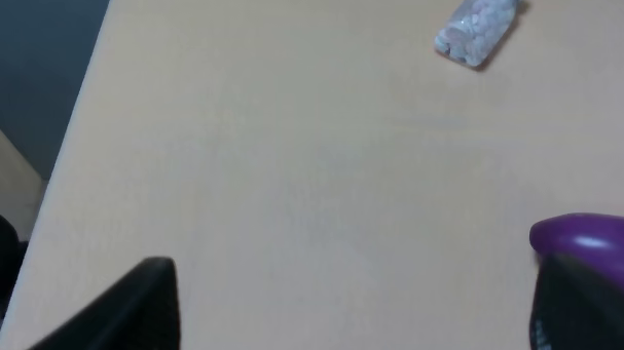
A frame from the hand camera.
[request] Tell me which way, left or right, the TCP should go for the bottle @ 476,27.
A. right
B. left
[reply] A
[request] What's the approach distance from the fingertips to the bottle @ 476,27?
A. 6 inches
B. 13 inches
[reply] B
